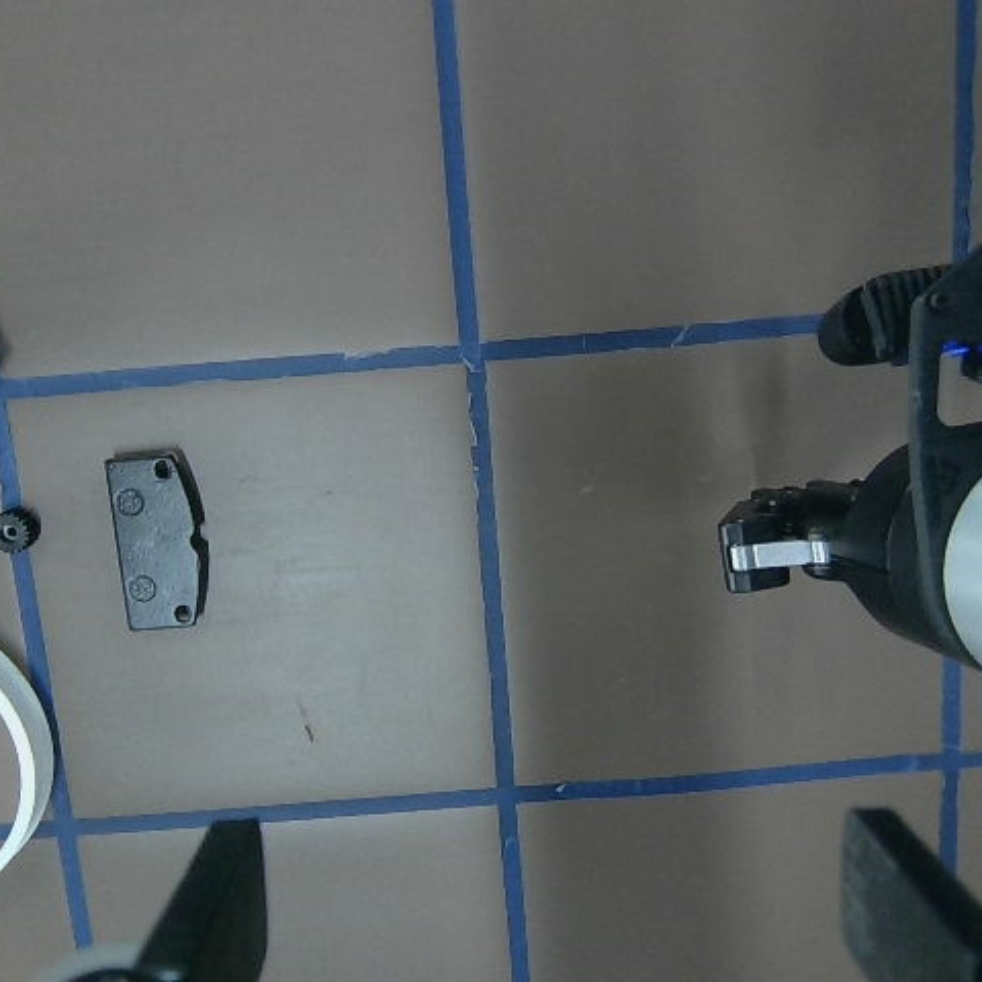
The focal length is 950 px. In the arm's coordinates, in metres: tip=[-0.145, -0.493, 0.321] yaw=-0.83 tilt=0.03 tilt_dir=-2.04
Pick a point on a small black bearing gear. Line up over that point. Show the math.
Small black bearing gear: pixel (13, 530)
Where the gripper would land: (494, 517)
Gap right in the picture ≈ -0.243 m
Gap up in the picture ≈ 0.000 m
Picture right, in the arm's axes = (cos(yaw), sin(yaw)) = (cos(-0.83), sin(-0.83)) = (0.675, -0.738)
Picture up, in the arm's axes = (-sin(yaw), cos(yaw)) = (0.738, 0.675)
Move = gap right × picture right + gap up × picture up = -0.243 × (0.675, -0.738) + 0.000 × (0.738, 0.675) = (-0.164, 0.179) m
Target = tip + move = (-0.145, -0.493) + (-0.164, 0.179) = (-0.309, -0.314) m
Distance to move = √((-0.164)² + 0.179²) = 0.243 m
Lined up to begin with (within 0.02 m)? 0.243 ≥ 0.02, so no
